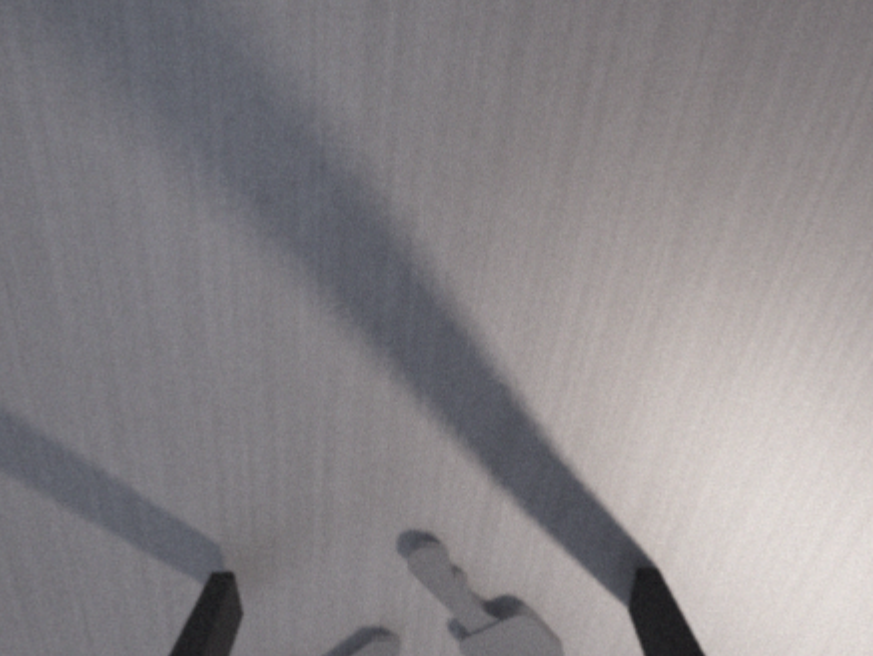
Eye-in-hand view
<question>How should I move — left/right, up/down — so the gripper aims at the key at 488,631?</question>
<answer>1.1 cm right, 1.0 cm down</answer>
